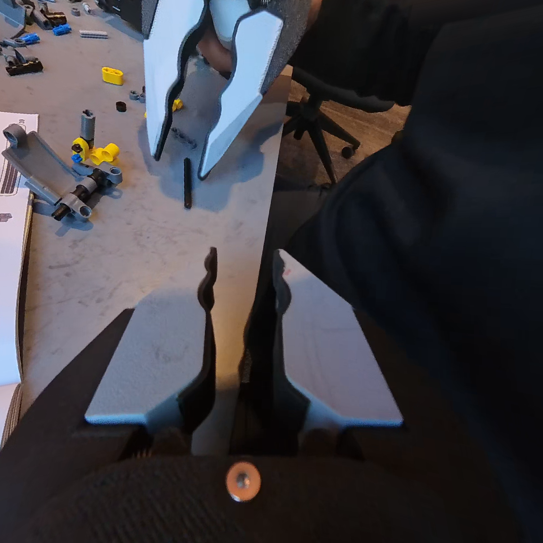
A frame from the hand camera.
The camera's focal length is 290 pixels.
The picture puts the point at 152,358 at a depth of 7.4 centimetres.
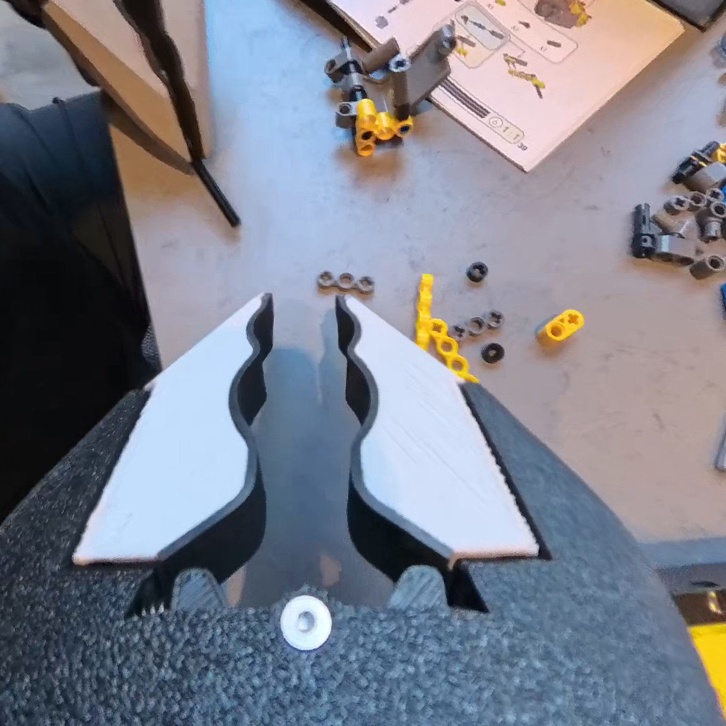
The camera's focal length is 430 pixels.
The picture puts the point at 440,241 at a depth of 18.6 centimetres.
